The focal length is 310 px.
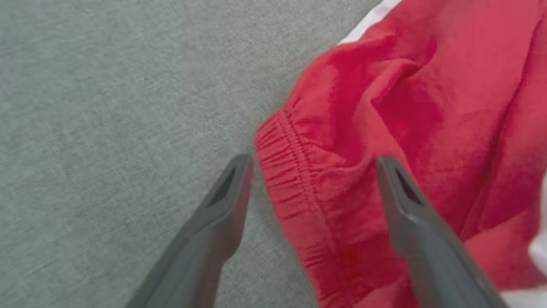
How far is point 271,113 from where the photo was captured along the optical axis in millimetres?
151

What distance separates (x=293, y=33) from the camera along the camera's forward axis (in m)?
0.167

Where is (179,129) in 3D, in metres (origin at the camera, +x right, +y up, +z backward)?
(-0.041, 0.011, -0.140)

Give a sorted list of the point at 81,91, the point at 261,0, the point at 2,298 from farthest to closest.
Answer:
1. the point at 261,0
2. the point at 81,91
3. the point at 2,298

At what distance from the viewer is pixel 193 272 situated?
0.070 meters

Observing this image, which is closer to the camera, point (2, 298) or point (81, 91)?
point (2, 298)

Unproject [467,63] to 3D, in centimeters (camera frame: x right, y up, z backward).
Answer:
(8.2, 3.8, -12.2)

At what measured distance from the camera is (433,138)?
12.5 centimetres

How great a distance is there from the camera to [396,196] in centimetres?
8.5

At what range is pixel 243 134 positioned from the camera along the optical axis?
146 mm

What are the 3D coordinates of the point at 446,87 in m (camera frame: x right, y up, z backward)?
(0.073, 0.028, -0.122)

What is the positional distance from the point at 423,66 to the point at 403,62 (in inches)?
0.46

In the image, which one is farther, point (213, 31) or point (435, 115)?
point (213, 31)

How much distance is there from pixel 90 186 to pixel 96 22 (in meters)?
0.078

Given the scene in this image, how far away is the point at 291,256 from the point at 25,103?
12.8cm

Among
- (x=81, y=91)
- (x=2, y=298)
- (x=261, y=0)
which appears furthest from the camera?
(x=261, y=0)

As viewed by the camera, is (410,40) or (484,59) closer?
(484,59)

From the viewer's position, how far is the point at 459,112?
12.1cm

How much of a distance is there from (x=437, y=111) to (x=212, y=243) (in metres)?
0.104

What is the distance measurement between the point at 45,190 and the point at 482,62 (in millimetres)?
183

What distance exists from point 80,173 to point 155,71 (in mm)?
54

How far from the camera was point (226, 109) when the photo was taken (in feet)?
0.484

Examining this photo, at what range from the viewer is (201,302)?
0.231 feet
